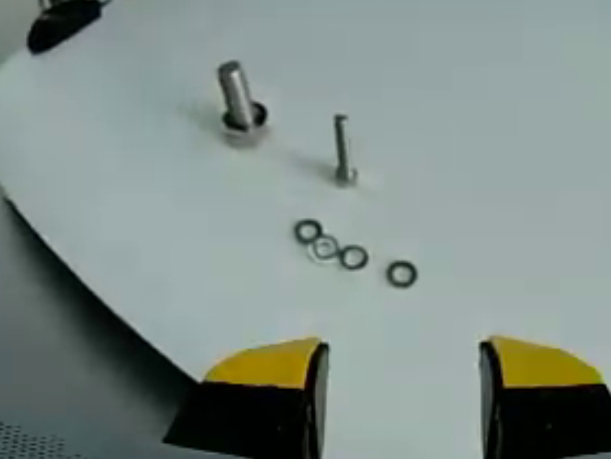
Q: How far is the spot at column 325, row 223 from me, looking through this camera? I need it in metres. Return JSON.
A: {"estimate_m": 0.313}
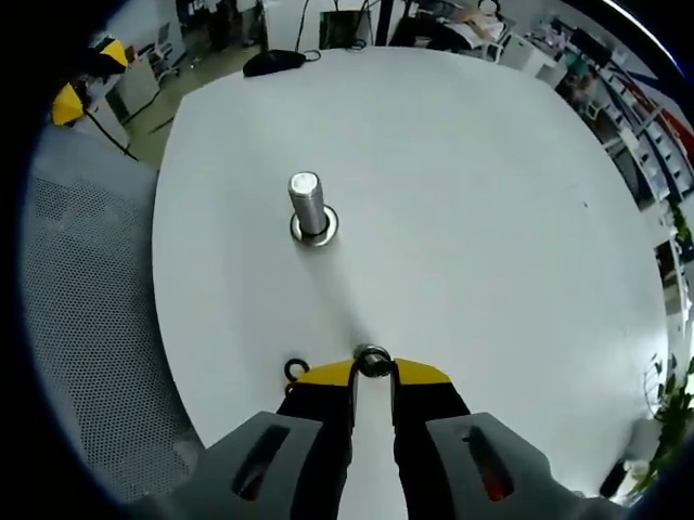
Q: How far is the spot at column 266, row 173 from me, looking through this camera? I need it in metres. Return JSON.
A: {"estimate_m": 0.194}
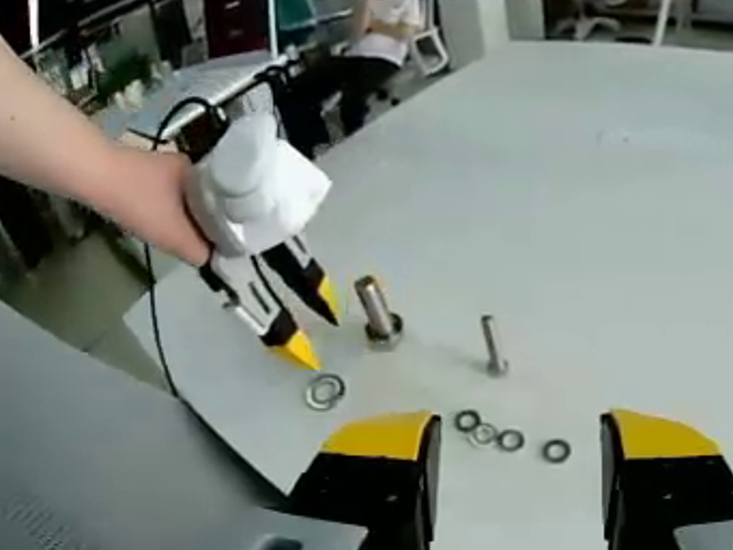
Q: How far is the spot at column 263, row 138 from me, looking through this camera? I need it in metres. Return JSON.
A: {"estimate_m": 0.234}
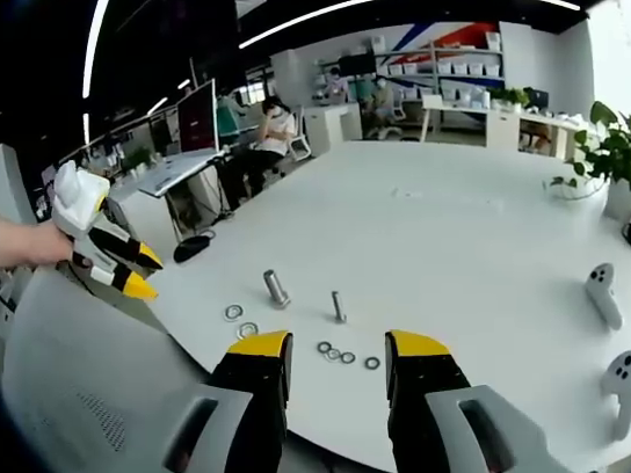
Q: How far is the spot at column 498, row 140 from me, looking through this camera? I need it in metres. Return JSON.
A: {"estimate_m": 2.096}
